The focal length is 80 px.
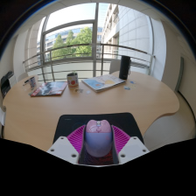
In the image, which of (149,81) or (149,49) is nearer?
(149,81)

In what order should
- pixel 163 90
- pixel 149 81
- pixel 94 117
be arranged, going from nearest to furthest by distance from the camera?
pixel 94 117 → pixel 163 90 → pixel 149 81

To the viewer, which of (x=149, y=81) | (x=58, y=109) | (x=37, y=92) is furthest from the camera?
(x=149, y=81)

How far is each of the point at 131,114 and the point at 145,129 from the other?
3.73 inches

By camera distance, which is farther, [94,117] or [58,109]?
[58,109]

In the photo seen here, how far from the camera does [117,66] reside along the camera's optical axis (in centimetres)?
125.6

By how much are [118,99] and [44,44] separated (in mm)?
2381

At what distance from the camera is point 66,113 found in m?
0.296

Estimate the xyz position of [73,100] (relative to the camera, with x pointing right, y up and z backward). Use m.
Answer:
(-0.122, -0.012, -0.372)

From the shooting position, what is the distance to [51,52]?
1386 mm

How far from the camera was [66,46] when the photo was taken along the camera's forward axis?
1.360 metres

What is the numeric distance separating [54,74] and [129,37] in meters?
2.547

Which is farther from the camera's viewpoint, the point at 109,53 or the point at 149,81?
the point at 109,53

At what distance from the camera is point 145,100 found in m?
0.391

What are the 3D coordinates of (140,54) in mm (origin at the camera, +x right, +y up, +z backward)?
(1069, 1089, -1481)

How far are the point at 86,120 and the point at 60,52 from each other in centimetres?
192.1

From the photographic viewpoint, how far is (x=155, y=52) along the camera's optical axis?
128.3cm

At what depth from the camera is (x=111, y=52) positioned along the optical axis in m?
1.498

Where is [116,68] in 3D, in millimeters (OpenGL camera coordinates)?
(332, 517, -1268)

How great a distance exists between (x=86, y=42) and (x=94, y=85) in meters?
1.530

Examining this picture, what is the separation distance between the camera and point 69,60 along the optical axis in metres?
1.622

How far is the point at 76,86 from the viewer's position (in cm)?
48.3

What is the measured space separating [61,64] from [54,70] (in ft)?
0.901
